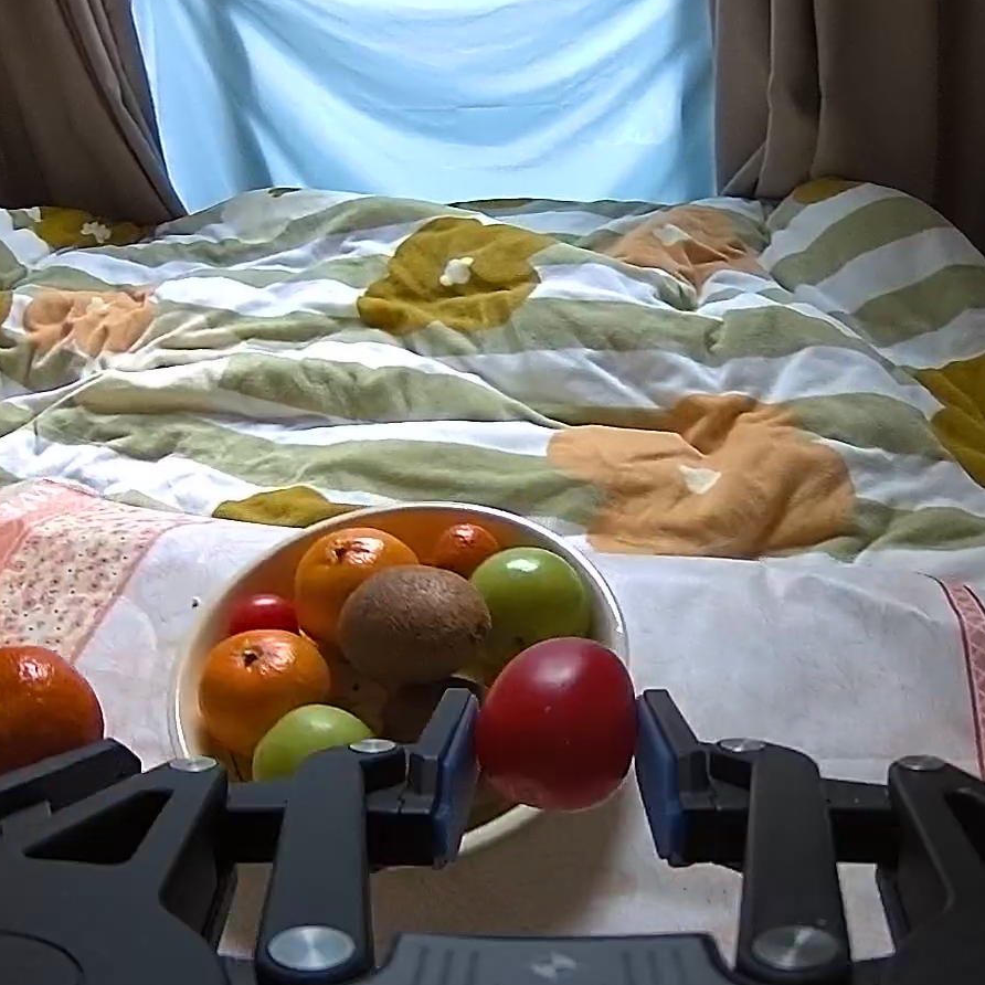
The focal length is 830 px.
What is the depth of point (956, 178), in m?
1.17
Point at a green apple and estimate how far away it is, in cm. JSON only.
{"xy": [314, 720], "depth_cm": 29.2}
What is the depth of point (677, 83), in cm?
136.2
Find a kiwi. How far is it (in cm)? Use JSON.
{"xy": [412, 625], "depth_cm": 31.0}
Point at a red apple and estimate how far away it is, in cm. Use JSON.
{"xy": [559, 715], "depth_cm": 13.5}
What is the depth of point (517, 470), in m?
0.76
